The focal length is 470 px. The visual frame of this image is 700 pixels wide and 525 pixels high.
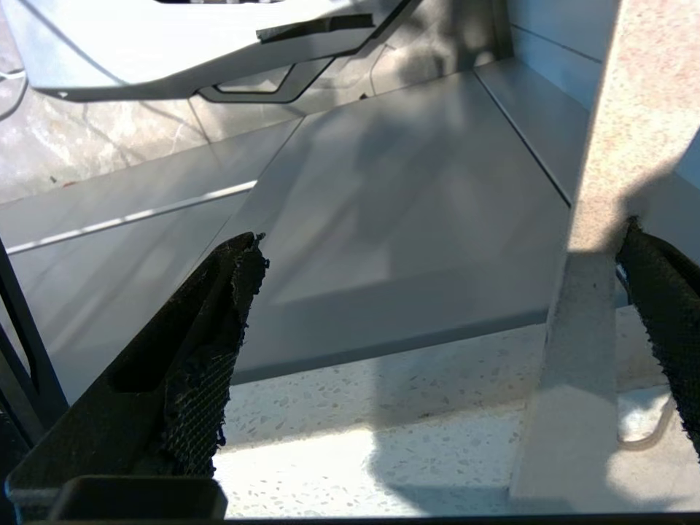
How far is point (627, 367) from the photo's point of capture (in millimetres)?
140

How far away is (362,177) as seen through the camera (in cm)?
46.9

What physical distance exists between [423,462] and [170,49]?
2.029 feet

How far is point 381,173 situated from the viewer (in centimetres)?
46.5

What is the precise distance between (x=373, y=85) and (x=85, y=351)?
25.34 inches

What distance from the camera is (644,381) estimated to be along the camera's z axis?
141 mm

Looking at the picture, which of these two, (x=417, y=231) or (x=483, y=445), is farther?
(x=417, y=231)

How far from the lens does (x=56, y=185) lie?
96.0 centimetres

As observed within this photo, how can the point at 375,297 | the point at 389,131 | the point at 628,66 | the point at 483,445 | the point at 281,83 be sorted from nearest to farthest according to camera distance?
the point at 628,66 → the point at 483,445 → the point at 375,297 → the point at 389,131 → the point at 281,83

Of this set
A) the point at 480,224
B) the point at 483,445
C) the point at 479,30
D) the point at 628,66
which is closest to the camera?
the point at 628,66

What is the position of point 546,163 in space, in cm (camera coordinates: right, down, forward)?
(16.0, -8.0, 36.3)

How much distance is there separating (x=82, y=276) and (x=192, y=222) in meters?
0.113

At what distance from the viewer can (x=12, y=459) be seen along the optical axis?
0.484 ft

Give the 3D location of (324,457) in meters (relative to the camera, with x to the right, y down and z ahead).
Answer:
(-0.009, 0.074, 0.177)

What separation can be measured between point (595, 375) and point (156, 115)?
3.021ft

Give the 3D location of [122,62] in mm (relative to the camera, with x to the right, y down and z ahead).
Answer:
(-290, -258, 630)

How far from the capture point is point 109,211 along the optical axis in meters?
0.665

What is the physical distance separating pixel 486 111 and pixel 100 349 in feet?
1.498

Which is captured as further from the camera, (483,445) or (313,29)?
(313,29)

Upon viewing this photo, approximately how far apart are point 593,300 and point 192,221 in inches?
18.04

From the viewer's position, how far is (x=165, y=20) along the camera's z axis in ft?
1.967

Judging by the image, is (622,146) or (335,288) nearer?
(622,146)

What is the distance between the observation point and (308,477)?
183mm
